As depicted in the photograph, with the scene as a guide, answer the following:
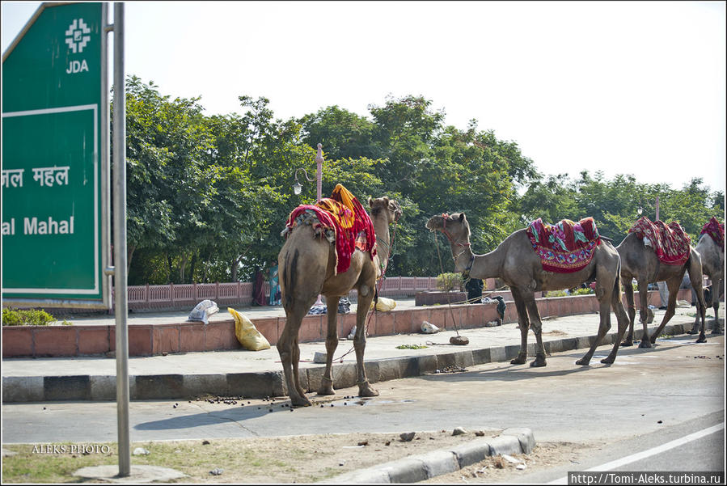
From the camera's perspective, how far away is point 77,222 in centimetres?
568

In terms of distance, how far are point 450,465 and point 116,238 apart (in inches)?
123

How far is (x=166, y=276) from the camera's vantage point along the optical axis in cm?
3659

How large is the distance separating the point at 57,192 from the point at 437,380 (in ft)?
25.0

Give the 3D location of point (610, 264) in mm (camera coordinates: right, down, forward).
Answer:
(4540, 401, 14008)

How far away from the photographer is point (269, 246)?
117 ft

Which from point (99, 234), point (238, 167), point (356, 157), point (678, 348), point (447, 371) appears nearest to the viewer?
point (99, 234)

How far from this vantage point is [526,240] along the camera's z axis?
13.8 m

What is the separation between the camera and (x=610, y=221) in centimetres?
6775

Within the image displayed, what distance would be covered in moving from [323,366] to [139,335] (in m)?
3.23

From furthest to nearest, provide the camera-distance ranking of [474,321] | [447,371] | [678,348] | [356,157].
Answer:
[356,157]
[474,321]
[678,348]
[447,371]

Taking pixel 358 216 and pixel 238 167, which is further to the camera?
pixel 238 167

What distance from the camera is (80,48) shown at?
573 centimetres

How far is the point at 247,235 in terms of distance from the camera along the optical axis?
32781 millimetres

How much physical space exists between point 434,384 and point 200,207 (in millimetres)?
21128

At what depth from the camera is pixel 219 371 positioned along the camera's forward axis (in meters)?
10.4

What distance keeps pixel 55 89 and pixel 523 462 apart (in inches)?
190

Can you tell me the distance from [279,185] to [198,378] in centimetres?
2794

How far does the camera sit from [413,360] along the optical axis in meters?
12.7

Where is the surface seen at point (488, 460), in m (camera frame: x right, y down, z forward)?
(1.05, 1.83, 6.41)

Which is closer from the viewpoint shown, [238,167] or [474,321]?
[474,321]

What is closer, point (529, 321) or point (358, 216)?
point (358, 216)

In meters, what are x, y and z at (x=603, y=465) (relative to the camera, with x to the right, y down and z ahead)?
(1.94, 1.80, 6.17)
